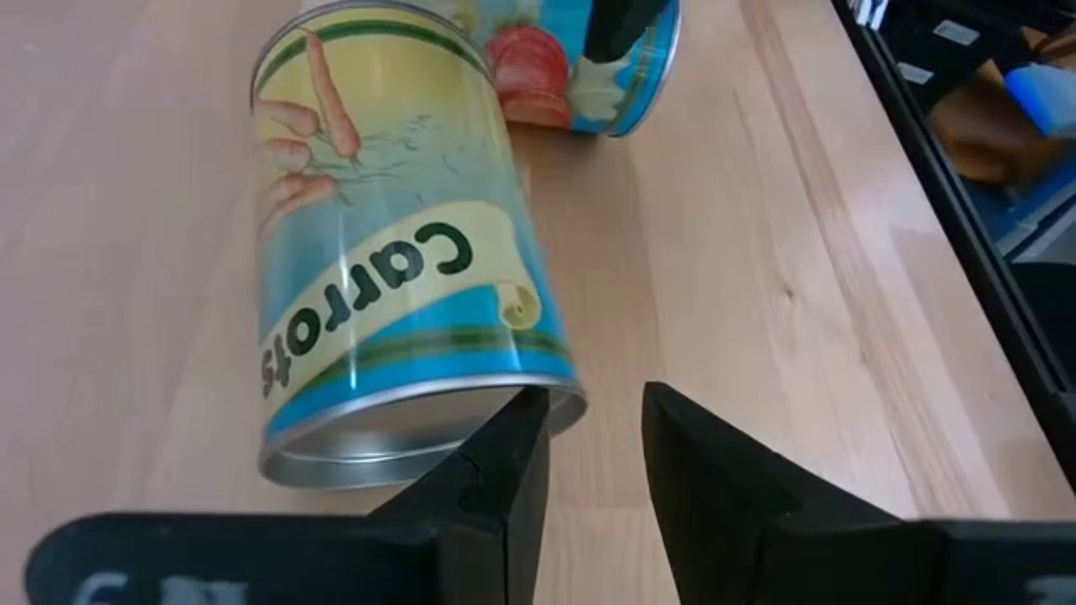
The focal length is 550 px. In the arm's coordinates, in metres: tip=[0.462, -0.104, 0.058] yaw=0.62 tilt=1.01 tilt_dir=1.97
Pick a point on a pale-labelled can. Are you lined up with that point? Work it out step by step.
Pale-labelled can: pixel (409, 325)
Where the gripper would land if it went straight down: (592, 403)
Error right in the picture ≈ -0.039 m
Error up in the picture ≈ 0.006 m
Picture right, in the arm's axes = (cos(yaw), sin(yaw)) = (cos(0.62), sin(0.62)) = (0.814, 0.581)
Picture up, in the arm's axes = (-sin(yaw), cos(yaw)) = (-0.581, 0.814)
Move = error right · picture right + error up · picture up = -0.039 · (0.814, 0.581) + 0.006 · (-0.581, 0.814) = (-0.035, -0.018) m
Target = tip + move = (0.462, -0.104) + (-0.035, -0.018) = (0.427, -0.122) m
Distance to move = √((-0.035)² + (-0.018)²) = 0.039 m
Lined up (within 0.02 m)? 0.039 ≥ 0.02, so no
